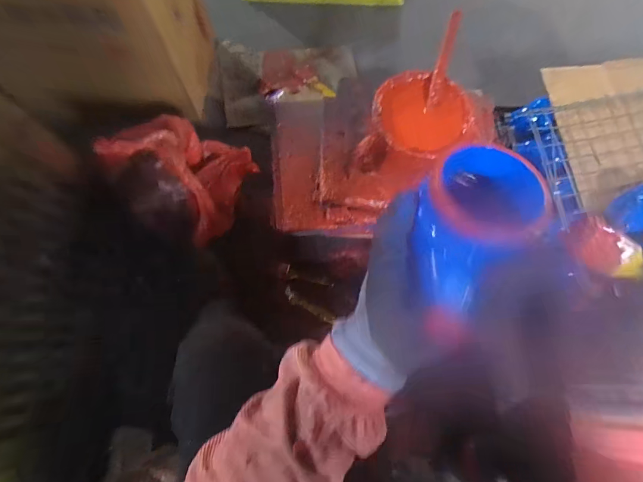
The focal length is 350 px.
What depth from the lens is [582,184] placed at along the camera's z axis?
0.652 metres

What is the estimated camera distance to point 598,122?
2.248 feet

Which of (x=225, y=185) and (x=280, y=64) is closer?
(x=225, y=185)

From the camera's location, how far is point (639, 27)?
1134mm

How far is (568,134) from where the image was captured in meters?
0.681

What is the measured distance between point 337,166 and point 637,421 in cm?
42.4

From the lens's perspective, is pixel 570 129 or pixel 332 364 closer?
pixel 332 364

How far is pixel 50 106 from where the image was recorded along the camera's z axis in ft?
2.456

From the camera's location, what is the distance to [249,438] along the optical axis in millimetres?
256

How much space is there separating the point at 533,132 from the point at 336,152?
1.376ft

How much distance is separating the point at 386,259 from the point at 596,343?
0.214 m

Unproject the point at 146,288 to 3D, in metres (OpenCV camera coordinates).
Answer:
(-0.391, 0.106, 0.778)

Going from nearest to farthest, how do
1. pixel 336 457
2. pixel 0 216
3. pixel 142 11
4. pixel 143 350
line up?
pixel 336 457 → pixel 0 216 → pixel 142 11 → pixel 143 350

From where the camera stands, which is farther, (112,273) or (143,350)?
(143,350)

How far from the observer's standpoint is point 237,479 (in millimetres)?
246

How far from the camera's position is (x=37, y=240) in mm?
482

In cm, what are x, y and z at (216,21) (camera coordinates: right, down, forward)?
(-28.1, -58.9, 93.1)

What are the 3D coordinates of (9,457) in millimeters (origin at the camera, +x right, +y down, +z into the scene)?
(-443, 308, 494)

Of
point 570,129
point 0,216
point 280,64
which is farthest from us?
point 280,64

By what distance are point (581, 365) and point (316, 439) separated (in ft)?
0.810

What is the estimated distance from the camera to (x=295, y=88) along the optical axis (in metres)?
0.938

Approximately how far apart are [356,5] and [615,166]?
808mm

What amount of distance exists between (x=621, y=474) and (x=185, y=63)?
93.0cm
